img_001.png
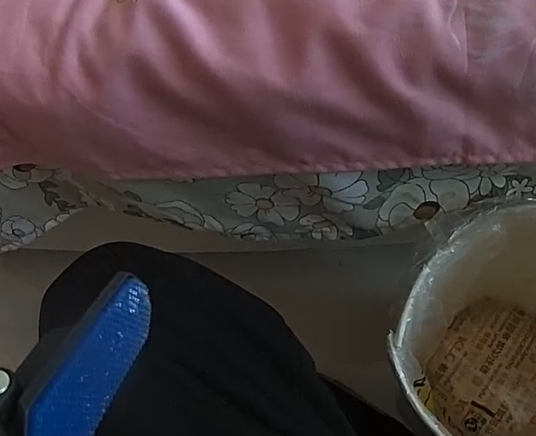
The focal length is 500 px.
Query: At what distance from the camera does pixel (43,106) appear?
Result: 320 mm
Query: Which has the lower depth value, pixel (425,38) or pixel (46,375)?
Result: pixel (46,375)
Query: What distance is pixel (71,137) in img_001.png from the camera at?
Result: 340 mm
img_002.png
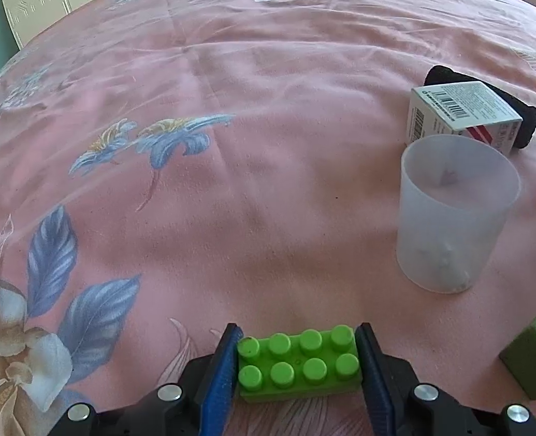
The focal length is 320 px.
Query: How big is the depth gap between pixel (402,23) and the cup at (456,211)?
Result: 207 mm
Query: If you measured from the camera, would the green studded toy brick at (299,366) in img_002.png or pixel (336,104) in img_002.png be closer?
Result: the green studded toy brick at (299,366) in img_002.png
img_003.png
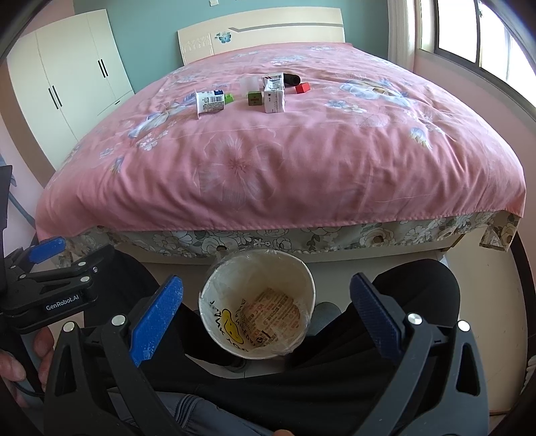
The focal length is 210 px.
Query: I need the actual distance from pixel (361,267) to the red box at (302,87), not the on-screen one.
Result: 638 mm
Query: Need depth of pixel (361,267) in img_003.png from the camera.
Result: 706 mm
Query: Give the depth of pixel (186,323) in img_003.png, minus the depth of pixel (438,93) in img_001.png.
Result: 137 mm
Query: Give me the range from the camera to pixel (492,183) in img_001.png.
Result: 407 mm
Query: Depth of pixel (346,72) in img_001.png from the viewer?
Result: 277 mm
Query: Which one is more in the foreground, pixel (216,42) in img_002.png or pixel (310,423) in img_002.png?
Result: pixel (310,423) in img_002.png
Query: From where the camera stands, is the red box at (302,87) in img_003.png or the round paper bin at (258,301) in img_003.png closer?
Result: the red box
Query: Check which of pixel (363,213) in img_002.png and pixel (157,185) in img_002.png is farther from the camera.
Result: pixel (157,185) in img_002.png
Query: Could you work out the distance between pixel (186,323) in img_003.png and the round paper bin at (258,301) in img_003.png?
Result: 276 mm
